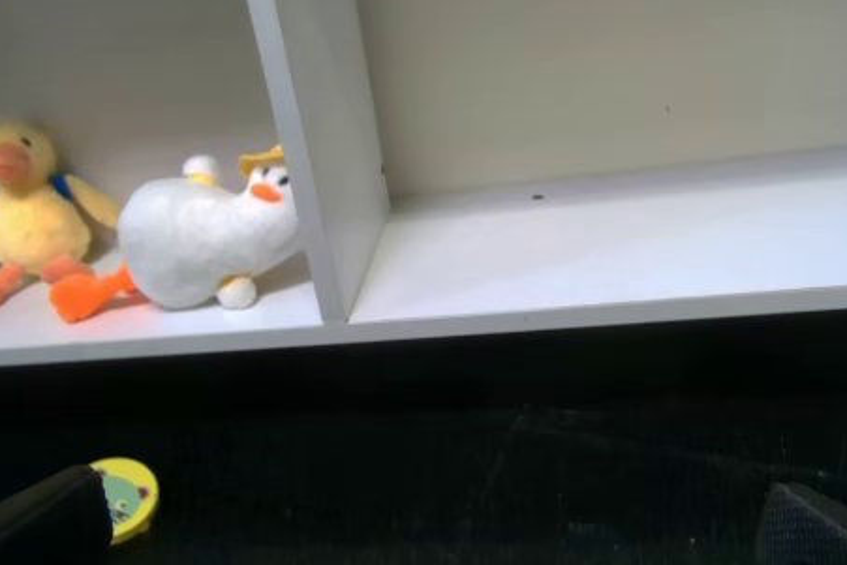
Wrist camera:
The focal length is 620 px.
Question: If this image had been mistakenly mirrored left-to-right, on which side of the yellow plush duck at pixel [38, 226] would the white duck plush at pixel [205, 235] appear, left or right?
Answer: left

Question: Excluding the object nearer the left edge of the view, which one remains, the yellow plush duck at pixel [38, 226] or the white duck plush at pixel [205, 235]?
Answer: the white duck plush

